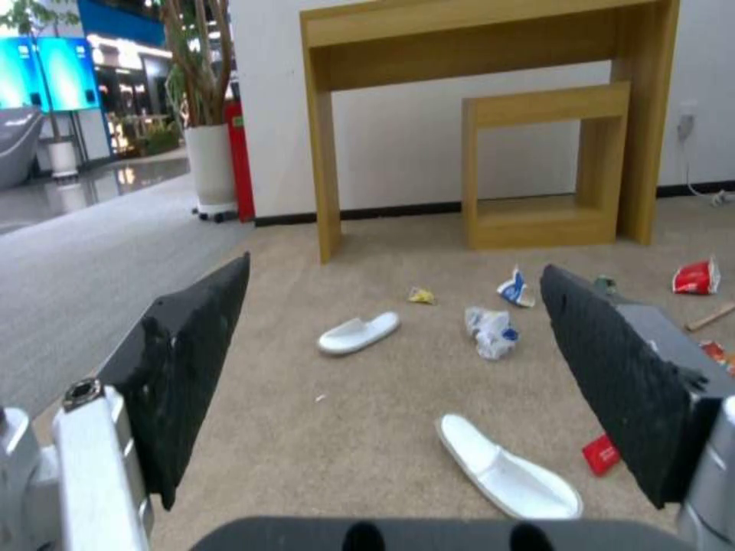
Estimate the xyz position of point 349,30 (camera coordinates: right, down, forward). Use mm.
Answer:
(-62, -679, 1365)

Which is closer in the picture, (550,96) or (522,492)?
(522,492)

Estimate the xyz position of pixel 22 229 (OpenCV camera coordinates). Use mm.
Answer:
(-2588, -276, 2807)

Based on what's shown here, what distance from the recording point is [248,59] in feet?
6.577

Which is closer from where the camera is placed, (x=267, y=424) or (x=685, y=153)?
(x=267, y=424)

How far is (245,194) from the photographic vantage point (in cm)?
226.0

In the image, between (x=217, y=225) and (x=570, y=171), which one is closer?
(x=570, y=171)

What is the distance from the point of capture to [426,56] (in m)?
1.644

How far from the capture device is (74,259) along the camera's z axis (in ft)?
6.687

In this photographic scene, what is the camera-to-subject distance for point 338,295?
130.1 cm

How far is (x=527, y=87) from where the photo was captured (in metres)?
1.894

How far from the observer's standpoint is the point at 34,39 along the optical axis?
5252mm

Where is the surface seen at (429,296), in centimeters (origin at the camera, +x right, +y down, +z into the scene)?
(19.7, 4.2, 118.8)

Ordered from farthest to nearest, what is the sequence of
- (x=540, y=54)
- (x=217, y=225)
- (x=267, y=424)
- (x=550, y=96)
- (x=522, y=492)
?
(x=217, y=225) → (x=540, y=54) → (x=550, y=96) → (x=267, y=424) → (x=522, y=492)

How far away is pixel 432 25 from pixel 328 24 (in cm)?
37.6

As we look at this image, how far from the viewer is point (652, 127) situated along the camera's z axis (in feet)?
4.426

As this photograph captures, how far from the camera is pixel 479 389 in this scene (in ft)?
2.684

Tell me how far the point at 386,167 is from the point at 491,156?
0.562 metres

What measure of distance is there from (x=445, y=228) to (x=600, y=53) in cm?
85.1

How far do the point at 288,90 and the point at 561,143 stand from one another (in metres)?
1.449

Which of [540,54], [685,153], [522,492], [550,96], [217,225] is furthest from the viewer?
[217,225]

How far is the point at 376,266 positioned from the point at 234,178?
120.6 cm

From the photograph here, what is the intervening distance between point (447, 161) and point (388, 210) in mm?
374
